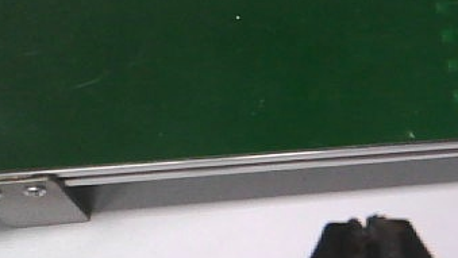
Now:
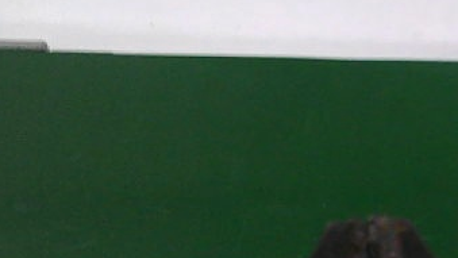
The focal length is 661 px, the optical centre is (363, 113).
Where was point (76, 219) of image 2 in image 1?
[36, 47]
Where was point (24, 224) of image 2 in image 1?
out of view
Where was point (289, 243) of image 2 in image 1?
[283, 71]
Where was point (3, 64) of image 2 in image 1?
out of view
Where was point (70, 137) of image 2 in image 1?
out of view
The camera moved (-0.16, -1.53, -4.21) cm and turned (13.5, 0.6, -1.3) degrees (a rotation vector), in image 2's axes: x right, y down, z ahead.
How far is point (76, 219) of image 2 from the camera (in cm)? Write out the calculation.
In image 1: (36, 47)
Lens distortion: small
Corrected for the turn = (36, 47) rotated by (-13.5, -0.6, 1.3) degrees = (26, 196)
Disparity in x = 26 - 76 = -50 px
Pixels from centre = 26 - 363 = -337 px
Depth = (focal length · move right - pixels from centre · move ahead) / disparity = (661 · (-0.16) - (-337) · (-4.21)) / (-50) = (-105.76 - 1418.77) / (-50) = -1524.53 / (-50) = 30.5 cm
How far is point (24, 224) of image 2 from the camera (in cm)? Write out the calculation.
In image 1: out of view, so can't triangulate
Depth by eye ≈ 30.0 cm
